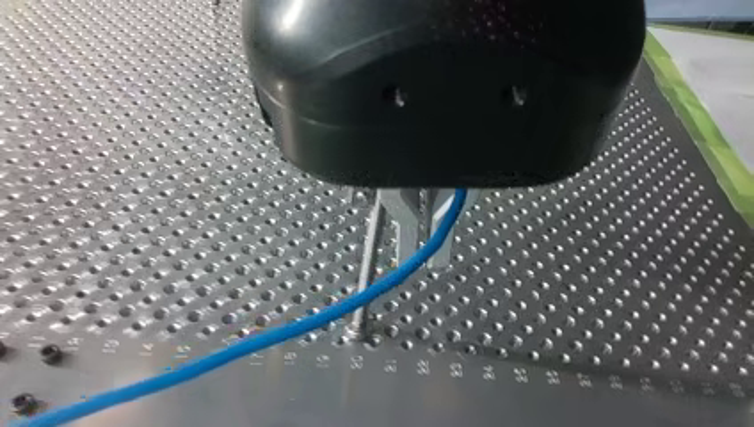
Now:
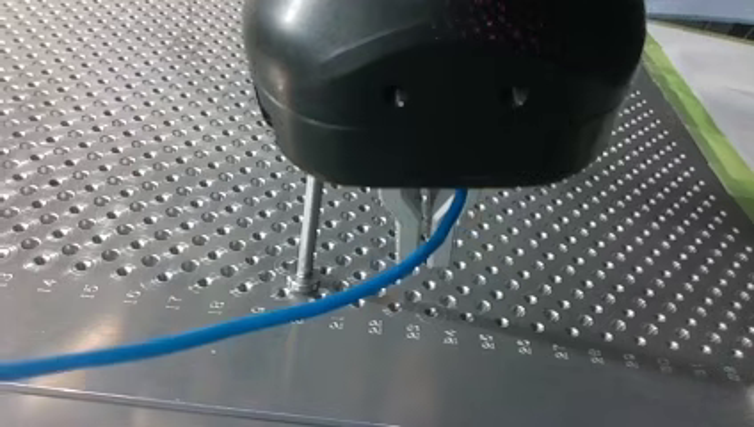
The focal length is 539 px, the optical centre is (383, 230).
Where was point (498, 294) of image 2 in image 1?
[528, 329]
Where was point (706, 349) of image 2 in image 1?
[714, 368]
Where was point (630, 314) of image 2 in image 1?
[645, 339]
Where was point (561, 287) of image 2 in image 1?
[583, 318]
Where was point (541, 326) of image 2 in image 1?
[567, 357]
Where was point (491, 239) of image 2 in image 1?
[518, 275]
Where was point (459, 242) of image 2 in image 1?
[490, 280]
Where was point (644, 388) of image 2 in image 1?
[659, 409]
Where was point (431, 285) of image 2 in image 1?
[468, 324]
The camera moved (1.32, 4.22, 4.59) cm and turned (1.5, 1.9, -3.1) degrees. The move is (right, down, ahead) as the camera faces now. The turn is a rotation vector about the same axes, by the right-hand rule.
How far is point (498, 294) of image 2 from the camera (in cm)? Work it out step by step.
Same point in image 1: (528, 329)
Lens distortion: small
Corrected for the turn = (528, 329) rotated by (-1.5, -1.9, 3.1) degrees = (504, 350)
Disparity in y = 350 - 294 = 56 px
Pixels from centre = 350 - 230 = 120 px
Depth = (focal length * move down - pixels from centre * move ahead) / disparity = (539 * 4.22 - 120 * 4.59) / 56 = (2274.58 - 550.8) / 56 = 1723.78 / 56 = 30.8 cm
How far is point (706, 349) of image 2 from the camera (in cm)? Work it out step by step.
Same point in image 1: (714, 368)
Lens distortion: small
Corrected for the turn = (714, 368) rotated by (-1.5, -1.9, 3.1) degrees = (684, 397)
Disparity in y = 397 - 349 = 48 px
Pixels from centre = 397 - 230 = 167 px
Depth = (focal length * move down - pixels from centre * move ahead) / disparity = (539 * 4.22 - 167 * 4.59) / 48 = (2274.58 - 766.53) / 48 = 1508.05 / 48 = 31.4 cm
